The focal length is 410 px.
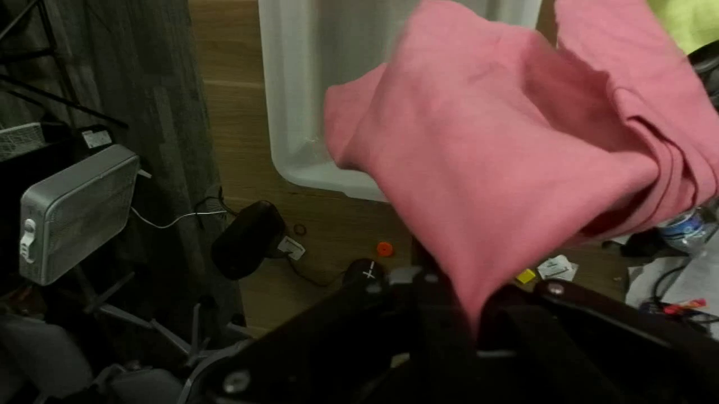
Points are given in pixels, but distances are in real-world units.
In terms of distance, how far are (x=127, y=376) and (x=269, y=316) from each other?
1.247m

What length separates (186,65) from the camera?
5.483 feet

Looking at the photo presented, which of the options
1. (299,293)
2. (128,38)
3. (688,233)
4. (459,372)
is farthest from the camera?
(128,38)

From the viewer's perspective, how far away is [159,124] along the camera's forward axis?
1.845m

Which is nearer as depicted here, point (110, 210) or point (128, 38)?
point (128, 38)

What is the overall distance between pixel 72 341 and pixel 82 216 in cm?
56.0

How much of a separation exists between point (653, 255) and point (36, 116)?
8.171 ft

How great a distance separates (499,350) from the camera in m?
0.102

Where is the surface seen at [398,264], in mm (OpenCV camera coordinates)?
(89, 142, 978)

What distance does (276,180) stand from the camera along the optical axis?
37.45 inches

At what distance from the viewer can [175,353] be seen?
2.500 metres

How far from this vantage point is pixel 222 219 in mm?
2022

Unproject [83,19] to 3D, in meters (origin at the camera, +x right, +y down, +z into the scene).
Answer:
(-1.128, -0.755, 1.680)

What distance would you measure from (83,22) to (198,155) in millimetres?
684

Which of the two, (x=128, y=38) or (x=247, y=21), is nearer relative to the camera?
(x=247, y=21)

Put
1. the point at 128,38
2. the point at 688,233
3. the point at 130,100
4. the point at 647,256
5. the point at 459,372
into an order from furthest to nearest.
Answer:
the point at 130,100, the point at 128,38, the point at 647,256, the point at 688,233, the point at 459,372

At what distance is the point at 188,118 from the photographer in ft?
5.873

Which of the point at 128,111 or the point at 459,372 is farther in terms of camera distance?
the point at 128,111

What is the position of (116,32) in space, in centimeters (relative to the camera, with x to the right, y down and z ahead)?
(-99.2, -70.0, 167.5)

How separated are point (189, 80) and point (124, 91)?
1.122 feet

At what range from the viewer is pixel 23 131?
6.258 feet

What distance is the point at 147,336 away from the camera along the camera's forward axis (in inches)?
98.88

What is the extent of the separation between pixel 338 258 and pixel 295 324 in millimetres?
919
